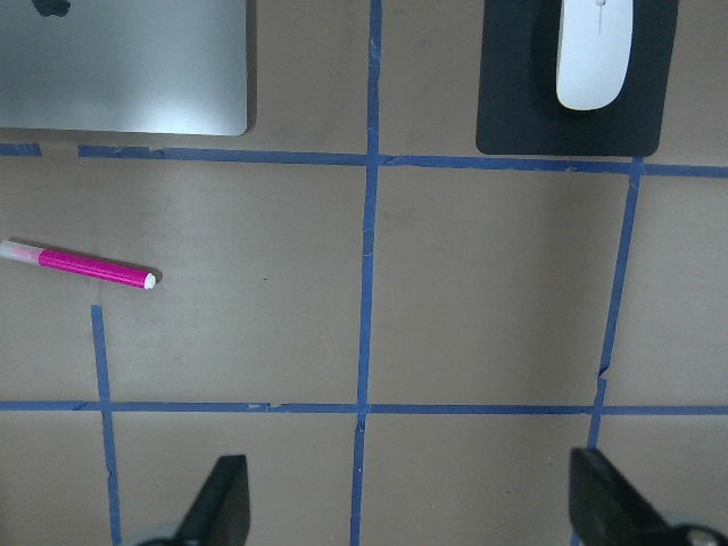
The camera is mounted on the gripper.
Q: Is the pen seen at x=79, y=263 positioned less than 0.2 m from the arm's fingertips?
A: no
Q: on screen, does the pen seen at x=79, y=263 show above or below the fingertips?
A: The pen seen at x=79, y=263 appears above the fingertips in the image.
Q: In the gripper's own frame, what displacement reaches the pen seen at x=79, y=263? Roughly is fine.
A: The TCP reaches the pen seen at x=79, y=263 after a tool-frame translation of 27 cm to the left, 4 cm up and 31 cm forward.
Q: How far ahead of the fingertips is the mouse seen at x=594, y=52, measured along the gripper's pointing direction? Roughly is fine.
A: 29 cm ahead.
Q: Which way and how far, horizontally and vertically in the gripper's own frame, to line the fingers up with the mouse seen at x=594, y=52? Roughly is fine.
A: It's 17 cm to the right and 21 cm up.
